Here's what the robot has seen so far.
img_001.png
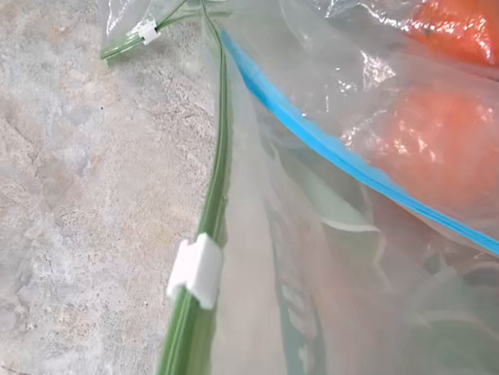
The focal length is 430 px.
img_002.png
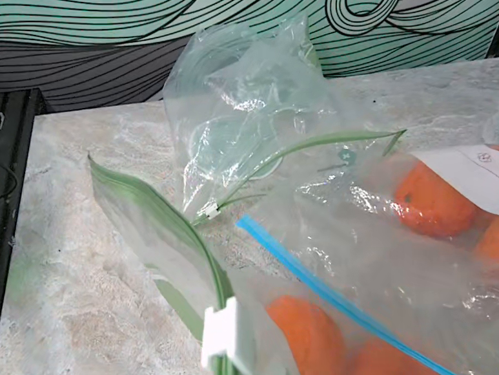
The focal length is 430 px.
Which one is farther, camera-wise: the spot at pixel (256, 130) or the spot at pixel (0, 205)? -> The spot at pixel (256, 130)
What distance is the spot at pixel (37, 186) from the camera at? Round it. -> 19 inches
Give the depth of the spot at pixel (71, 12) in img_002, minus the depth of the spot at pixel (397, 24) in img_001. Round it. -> 13 inches
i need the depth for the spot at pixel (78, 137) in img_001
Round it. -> 11 inches
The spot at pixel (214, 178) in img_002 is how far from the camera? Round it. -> 19 inches
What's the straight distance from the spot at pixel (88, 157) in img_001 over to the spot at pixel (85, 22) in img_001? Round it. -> 5 inches
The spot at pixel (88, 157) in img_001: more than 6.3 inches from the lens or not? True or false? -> True
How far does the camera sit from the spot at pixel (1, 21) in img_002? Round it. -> 22 inches
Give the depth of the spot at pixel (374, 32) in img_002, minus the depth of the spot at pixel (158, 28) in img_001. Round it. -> 15 inches
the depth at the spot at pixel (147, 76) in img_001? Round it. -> 12 inches
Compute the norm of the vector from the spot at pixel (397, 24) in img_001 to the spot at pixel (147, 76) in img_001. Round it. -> 6 inches
